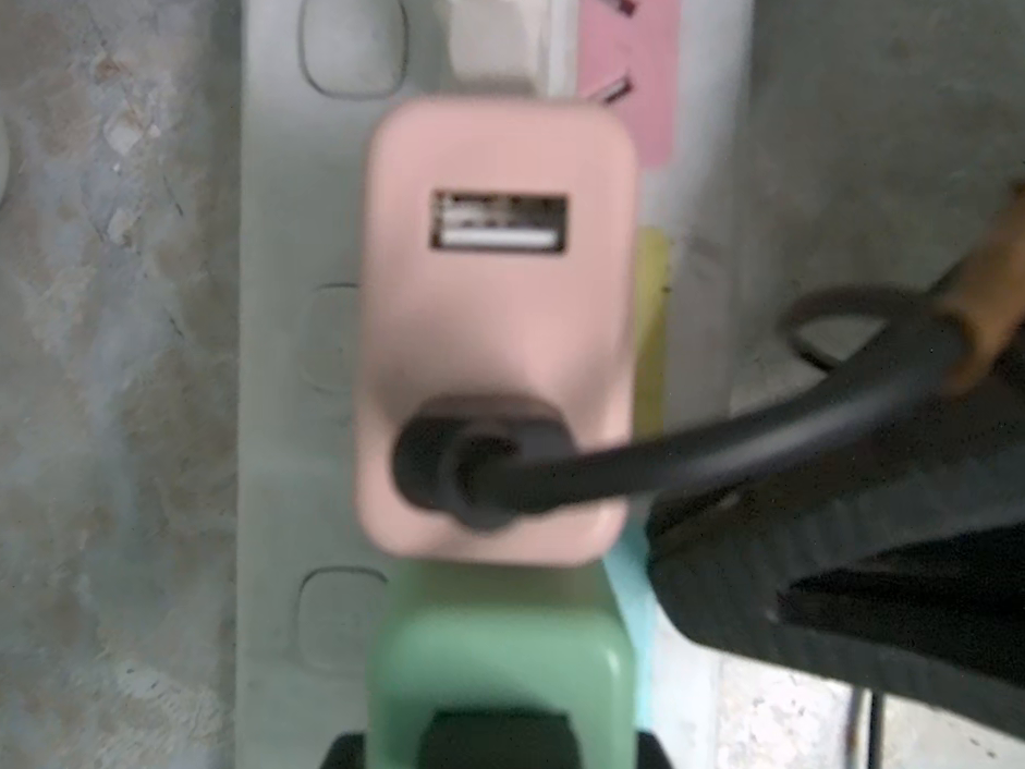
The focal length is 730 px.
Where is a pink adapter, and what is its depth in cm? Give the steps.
Pixel: (502, 181)
Edges: (361, 324), (632, 336)
Apparent span = √((632 - 361)² + (336 - 324)²) = 271 px
Actual span ≈ 2.7 cm
Distance from the camera = focal length × actual span / apparent span = 730 × 2.7 / 271 = 7.3 cm
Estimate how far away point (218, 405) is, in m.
0.144
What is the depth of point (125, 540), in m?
0.146
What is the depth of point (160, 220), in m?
0.142
